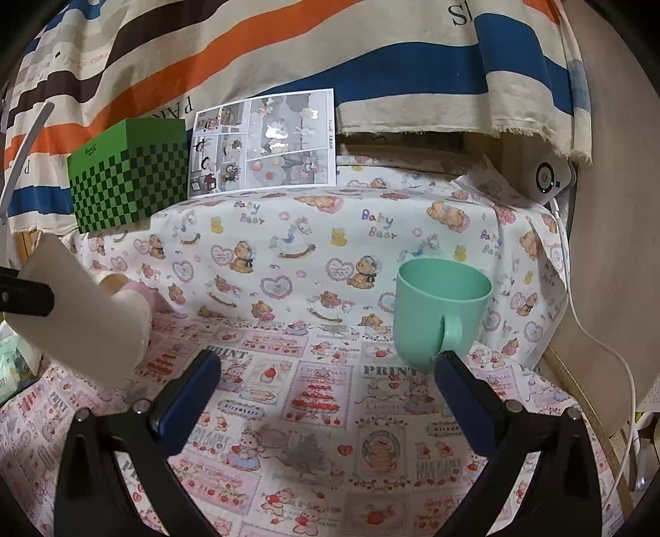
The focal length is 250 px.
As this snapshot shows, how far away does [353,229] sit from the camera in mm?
238

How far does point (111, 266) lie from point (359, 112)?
42.5 centimetres

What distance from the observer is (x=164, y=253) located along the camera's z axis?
0.276m

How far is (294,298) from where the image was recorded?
0.936ft

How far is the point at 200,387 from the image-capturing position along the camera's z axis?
0.273 feet

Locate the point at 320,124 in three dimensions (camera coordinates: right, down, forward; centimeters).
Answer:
(-1.1, -21.7, 30.8)

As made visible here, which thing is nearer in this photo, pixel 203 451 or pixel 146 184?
pixel 203 451

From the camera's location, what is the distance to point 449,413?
0.172m

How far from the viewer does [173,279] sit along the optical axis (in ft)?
0.967

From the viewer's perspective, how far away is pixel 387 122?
245 mm

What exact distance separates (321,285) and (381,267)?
0.220ft

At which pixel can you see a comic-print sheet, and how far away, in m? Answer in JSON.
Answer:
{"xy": [264, 141], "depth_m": 0.312}

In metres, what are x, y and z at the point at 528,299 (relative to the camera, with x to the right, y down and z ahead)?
(0.261, 0.027, 0.253)

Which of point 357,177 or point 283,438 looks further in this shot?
point 357,177

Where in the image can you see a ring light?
[550, 180]

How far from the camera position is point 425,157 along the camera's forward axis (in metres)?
0.318

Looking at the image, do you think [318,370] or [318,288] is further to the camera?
[318,288]

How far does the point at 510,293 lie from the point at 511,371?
97mm

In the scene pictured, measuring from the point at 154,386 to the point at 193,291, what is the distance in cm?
13.9
